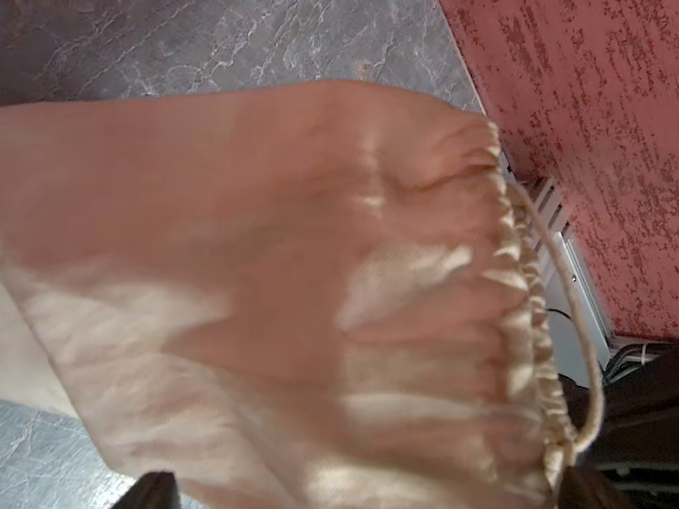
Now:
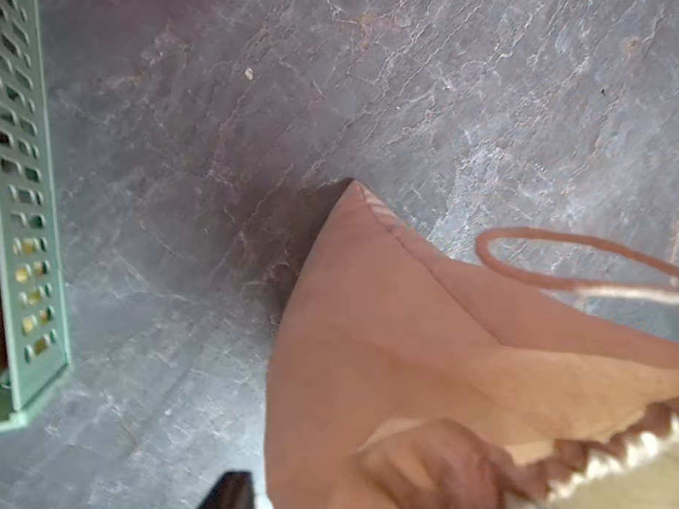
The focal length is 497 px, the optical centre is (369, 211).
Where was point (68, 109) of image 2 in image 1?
out of view
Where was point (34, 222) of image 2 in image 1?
out of view
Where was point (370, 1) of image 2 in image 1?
out of view
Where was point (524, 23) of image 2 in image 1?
[247, 30]
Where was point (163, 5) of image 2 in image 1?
out of view
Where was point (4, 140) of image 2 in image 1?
out of view
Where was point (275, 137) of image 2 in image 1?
out of view
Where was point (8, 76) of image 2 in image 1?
out of view
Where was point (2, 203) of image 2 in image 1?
out of view
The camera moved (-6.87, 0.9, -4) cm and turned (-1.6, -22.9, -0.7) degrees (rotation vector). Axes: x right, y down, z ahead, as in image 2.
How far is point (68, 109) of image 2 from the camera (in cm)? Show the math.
Match in image 1: out of view, so can't triangulate
Depth by eye: about 30.8 cm
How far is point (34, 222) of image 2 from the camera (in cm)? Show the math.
Match in image 1: out of view, so can't triangulate
Depth by eye: about 27.7 cm
